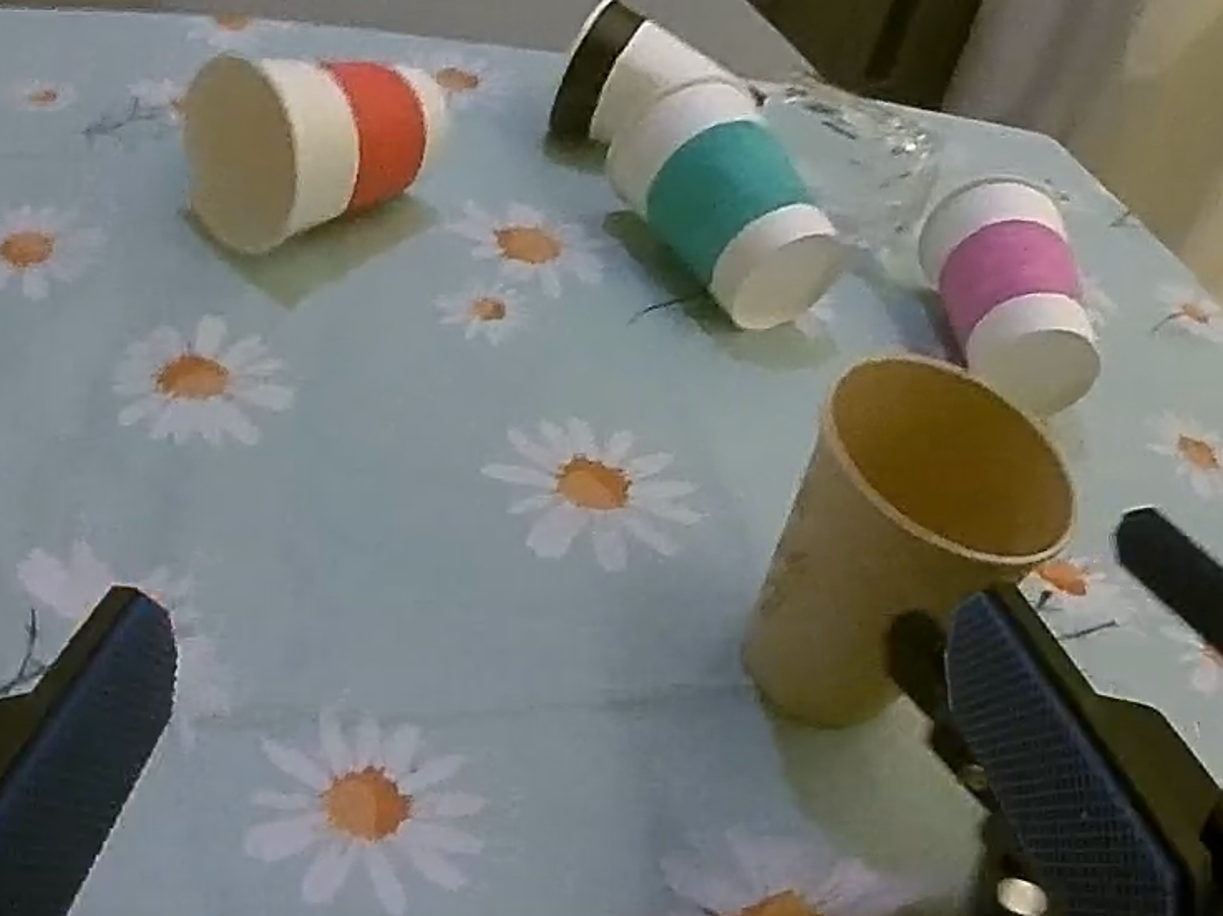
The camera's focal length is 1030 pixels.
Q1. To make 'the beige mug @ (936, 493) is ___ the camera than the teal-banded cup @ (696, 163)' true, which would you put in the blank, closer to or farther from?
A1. closer to

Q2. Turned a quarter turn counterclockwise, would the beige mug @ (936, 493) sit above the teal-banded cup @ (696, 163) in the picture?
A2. yes

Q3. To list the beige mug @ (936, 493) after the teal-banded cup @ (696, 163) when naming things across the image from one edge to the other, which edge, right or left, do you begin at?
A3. left

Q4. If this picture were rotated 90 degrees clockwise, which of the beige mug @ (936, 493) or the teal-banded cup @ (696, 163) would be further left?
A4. the beige mug

